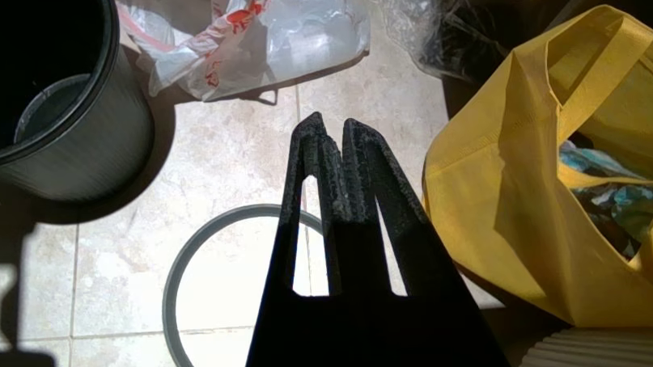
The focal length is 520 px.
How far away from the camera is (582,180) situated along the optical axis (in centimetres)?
48.5

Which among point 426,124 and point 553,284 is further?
point 426,124

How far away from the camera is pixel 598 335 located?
520 millimetres

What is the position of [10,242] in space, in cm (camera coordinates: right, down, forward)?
(-42.0, 7.9, 66.7)

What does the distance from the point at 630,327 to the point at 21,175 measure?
22.97 inches

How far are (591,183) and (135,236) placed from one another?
53.7 cm

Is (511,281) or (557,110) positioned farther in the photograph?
(511,281)

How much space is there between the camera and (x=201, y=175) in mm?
708

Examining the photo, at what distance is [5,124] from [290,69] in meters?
0.40

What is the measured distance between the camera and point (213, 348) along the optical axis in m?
0.65

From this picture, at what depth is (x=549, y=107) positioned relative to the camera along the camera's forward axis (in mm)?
416

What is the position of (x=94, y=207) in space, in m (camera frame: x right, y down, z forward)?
(-0.316, 0.032, 0.687)

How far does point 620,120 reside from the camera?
47.4 cm

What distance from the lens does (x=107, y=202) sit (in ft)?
2.26

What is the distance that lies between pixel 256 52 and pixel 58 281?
39.4 cm

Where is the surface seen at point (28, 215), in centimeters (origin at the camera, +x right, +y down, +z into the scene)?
(-40.3, 4.3, 67.7)

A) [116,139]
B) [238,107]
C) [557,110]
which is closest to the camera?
[557,110]

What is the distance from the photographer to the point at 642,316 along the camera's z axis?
42.6 cm

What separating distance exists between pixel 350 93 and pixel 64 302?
0.48 meters

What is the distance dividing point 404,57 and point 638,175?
368mm

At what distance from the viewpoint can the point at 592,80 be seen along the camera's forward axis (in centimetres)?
44.5

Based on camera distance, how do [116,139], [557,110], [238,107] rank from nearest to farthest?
[557,110] < [116,139] < [238,107]
